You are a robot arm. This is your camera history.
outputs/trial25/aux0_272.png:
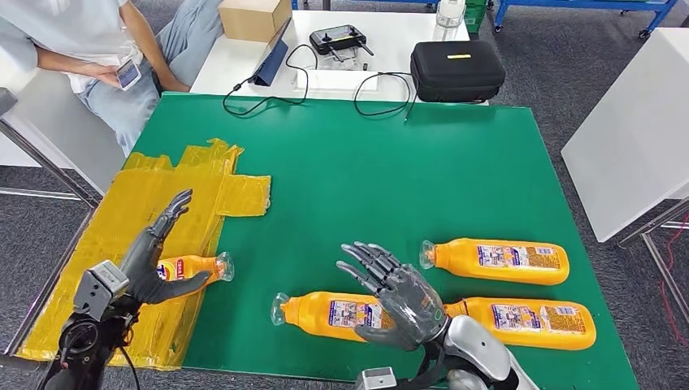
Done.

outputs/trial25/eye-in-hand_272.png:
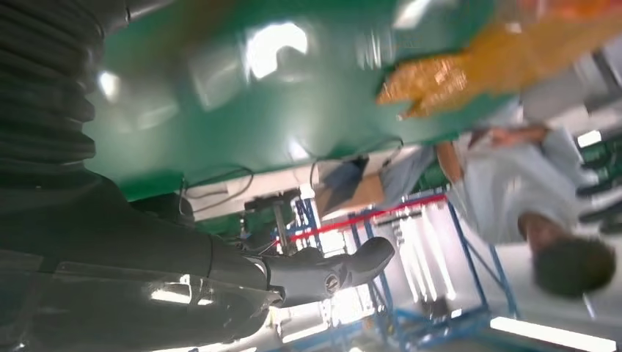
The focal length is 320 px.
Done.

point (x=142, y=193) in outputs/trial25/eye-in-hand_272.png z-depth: 772 mm
